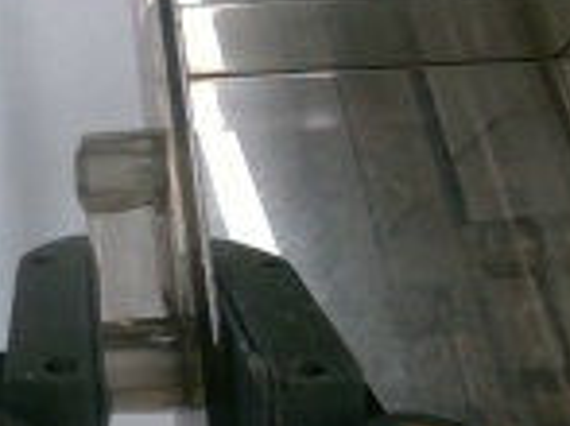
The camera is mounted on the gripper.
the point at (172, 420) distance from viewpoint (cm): 18
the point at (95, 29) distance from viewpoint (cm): 21
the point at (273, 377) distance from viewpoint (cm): 8
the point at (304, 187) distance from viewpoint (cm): 21
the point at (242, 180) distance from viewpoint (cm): 20
